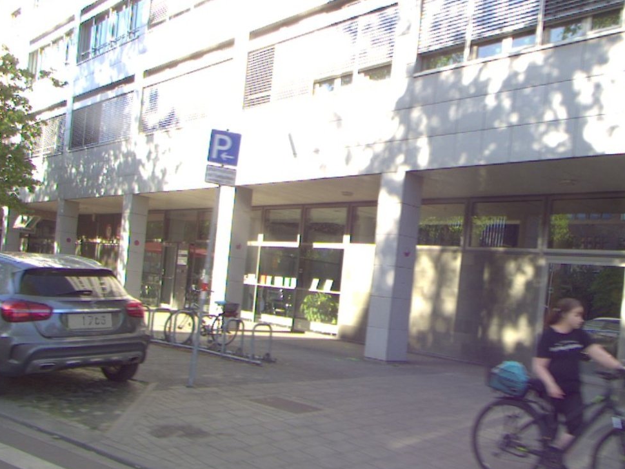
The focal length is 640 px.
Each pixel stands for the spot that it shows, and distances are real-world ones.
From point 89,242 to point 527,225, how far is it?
73.8 ft

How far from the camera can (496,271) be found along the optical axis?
1347 centimetres

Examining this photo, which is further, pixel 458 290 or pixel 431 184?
pixel 458 290

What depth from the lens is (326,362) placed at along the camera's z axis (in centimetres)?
1231

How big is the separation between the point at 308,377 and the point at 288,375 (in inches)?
12.5

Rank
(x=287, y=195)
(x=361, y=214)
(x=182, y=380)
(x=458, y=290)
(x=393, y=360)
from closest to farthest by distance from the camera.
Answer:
(x=182, y=380)
(x=393, y=360)
(x=458, y=290)
(x=287, y=195)
(x=361, y=214)

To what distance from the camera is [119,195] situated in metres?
22.6

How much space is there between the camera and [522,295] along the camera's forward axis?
1290cm

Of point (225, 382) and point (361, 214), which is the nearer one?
point (225, 382)

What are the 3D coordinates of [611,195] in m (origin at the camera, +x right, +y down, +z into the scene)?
(5.70, -0.74, 11.73)

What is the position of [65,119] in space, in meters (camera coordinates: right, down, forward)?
(-9.73, -4.32, 27.52)

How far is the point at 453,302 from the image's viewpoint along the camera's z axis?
562 inches

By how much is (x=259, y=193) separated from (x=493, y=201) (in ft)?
20.9

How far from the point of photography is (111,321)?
7474mm

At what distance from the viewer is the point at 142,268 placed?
72.1ft

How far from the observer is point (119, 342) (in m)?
7.58

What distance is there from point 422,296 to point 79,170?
15.9 m

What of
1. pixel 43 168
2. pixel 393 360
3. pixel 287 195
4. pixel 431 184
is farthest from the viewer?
pixel 43 168

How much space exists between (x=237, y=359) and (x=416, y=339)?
5242mm

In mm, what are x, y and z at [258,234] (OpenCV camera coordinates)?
(-1980, 37, 25059)

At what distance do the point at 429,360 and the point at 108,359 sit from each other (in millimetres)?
8286

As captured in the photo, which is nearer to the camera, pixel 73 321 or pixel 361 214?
pixel 73 321

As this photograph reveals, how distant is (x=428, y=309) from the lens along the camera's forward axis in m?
14.8
